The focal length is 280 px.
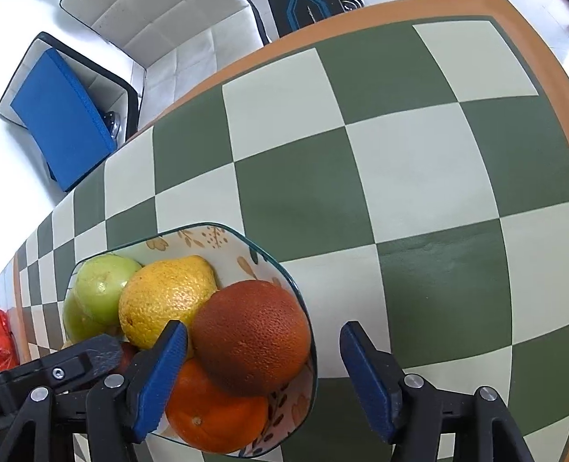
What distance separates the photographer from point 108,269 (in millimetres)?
158

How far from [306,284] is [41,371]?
0.152 metres

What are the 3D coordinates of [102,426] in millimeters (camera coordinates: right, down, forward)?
(-45, 49, 45)

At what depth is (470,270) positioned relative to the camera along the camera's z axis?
0.129 metres

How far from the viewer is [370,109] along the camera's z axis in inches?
6.25

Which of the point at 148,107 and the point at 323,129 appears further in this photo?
the point at 148,107

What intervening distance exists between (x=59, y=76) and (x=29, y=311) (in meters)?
0.665

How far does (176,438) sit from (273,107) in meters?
0.258

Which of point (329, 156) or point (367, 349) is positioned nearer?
point (367, 349)

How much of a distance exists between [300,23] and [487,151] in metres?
1.088

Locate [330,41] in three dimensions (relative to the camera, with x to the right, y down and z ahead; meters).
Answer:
(0.038, -0.145, 0.172)

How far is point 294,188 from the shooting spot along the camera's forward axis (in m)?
0.172

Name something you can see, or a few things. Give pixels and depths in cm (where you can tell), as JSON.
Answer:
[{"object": "dark rough orange", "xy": [251, 335], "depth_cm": 10.2}, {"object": "plate", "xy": [287, 415], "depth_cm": 13.5}, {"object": "white sofa", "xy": [166, 7]}, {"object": "bright orange", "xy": [215, 415], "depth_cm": 11.6}, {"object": "blue cushion", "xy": [58, 115], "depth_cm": 59.2}]

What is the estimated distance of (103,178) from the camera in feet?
0.834

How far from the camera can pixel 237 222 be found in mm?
184

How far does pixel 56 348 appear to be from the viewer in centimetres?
28.6

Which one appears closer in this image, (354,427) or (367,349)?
(367,349)

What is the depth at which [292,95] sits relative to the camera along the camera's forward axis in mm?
179
